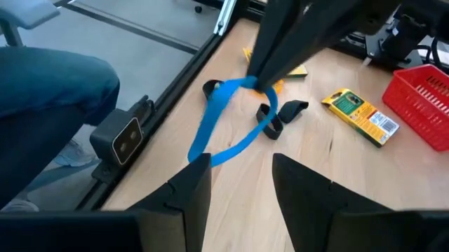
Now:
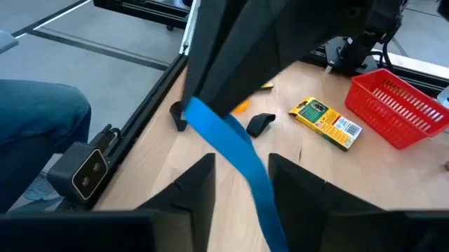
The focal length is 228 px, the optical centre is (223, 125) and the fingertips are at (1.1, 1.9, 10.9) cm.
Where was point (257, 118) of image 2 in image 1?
[289, 104]
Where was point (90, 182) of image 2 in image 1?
[127, 148]
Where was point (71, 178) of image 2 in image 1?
[111, 141]
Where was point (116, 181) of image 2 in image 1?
[148, 151]
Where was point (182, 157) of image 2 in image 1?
[213, 136]
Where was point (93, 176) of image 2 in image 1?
[130, 143]
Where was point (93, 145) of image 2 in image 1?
[132, 113]
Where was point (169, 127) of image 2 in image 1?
[201, 105]
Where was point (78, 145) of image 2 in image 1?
[118, 111]
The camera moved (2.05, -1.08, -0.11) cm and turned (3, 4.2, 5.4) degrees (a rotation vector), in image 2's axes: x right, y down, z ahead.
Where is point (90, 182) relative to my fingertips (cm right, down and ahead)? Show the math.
Match in image 1: (127, 148)
Lens distortion: small
With the camera's turn undone = (127, 148) rotated by (-3, -4.2, -5.4) degrees = (109, 171)
Shift in x = 109 - 90 = 19 px
Pixels from centre = 109 - 223 = -114 px
Depth = (focal length · move right - pixels from centre · move ahead) / shift = (228 · 2.05 - (-114) · (-0.11)) / 19 = (467.4 - 12.54) / 19 = 454.86 / 19 = 23.9 cm
Right of the camera = (x - centre x) · depth / focal length = (90 - 223) · 23.9 / 228 = -13.9 cm
Down from the camera = (y - centre y) · depth / focal length = (182 - 125) · 23.9 / 228 = 6.0 cm
From the fingertips = (right, down, depth) - fingertips = (-13.9, 6.0, 23.9) - (1.1, 1.9, 10.9) = (-15.0, 4.1, 13.0) cm
Between the fingers? no
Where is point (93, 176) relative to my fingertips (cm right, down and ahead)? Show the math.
Match in image 1: (130, 143)
Lens distortion: small
With the camera's turn undone = (130, 143) rotated by (-3, -4.2, -5.4) degrees = (112, 166)
Shift in x = 112 - 93 = 19 px
Pixels from centre = 112 - 223 = -111 px
Depth = (focal length · move right - pixels from centre · move ahead) / shift = (228 · 2.05 - (-111) · (-0.11)) / 19 = (467.4 - 12.21) / 19 = 455.19 / 19 = 24.0 cm
Right of the camera = (x - centre x) · depth / focal length = (93 - 223) · 24.0 / 228 = -13.7 cm
Down from the camera = (y - centre y) · depth / focal length = (176 - 125) · 24.0 / 228 = 5.4 cm
From the fingertips = (right, down, depth) - fingertips = (-13.7, 5.4, 24.0) - (1.1, 1.9, 10.9) = (-14.8, 3.5, 13.1) cm
Between the fingers? no
